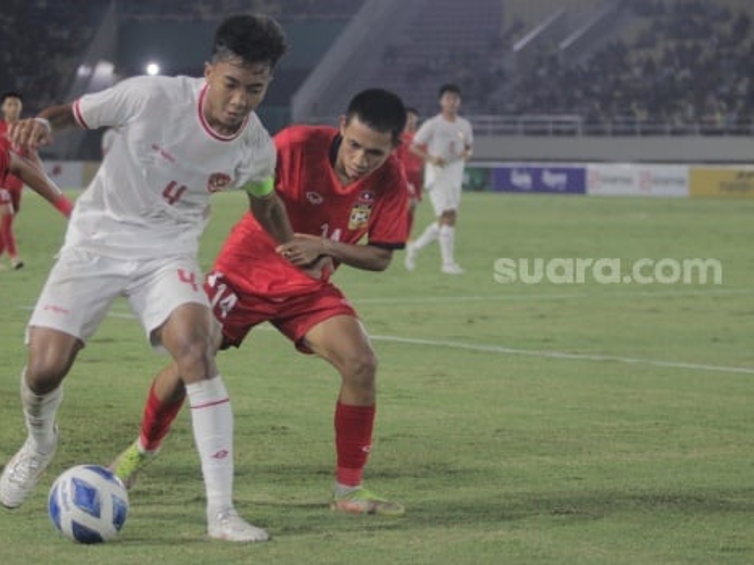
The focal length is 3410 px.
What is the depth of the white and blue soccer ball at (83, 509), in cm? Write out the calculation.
Edge pixels: (47, 504), (129, 504)
Physical size ~ 30.0 cm
Apparent size = 129 - 47 = 82 px
Distance from the camera = focal length * physical size / apparent size = 3410 * 30.0 / 82 = 1247.6 cm
